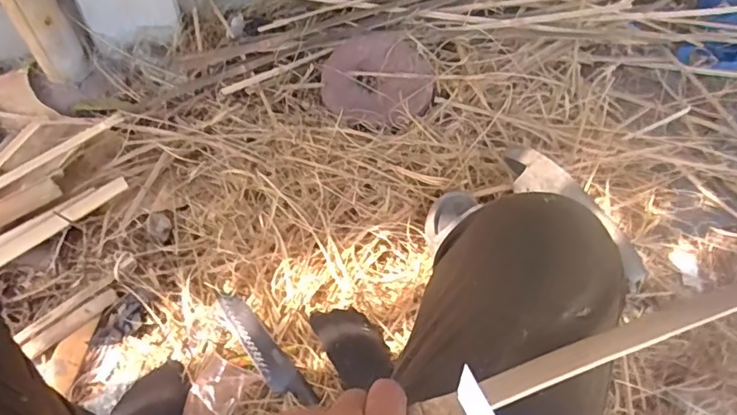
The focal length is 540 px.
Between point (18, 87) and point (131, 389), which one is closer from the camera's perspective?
point (131, 389)

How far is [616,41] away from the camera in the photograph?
3.850 feet

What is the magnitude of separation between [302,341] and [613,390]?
45.1 cm

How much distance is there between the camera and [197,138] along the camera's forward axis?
98.4 cm

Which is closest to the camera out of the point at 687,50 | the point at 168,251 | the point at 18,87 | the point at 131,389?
the point at 131,389

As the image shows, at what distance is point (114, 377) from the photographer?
78.9 centimetres

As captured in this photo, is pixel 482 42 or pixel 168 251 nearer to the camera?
pixel 168 251

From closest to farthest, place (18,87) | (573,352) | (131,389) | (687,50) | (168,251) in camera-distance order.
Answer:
(573,352) → (131,389) → (168,251) → (18,87) → (687,50)

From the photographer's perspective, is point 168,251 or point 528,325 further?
point 168,251

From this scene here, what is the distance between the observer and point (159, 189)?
95.3 cm

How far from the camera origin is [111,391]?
30.42 inches

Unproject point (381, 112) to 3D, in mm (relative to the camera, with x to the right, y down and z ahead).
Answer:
(23, -175, 993)

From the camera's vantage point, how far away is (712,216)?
0.946 m

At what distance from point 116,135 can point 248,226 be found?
333mm

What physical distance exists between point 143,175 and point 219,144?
0.146m

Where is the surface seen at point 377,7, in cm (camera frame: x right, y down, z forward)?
(1.8, -42.3, 114.4)

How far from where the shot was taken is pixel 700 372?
79.1 centimetres

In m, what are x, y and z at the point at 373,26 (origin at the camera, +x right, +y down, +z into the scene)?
(0.011, -0.368, 1.105)

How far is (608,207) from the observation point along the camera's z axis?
37.27 inches

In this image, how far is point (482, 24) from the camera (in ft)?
3.673

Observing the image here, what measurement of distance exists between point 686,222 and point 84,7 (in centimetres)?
115.2

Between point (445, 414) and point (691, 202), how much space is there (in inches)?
33.39

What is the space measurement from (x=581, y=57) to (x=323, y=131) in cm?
58.5
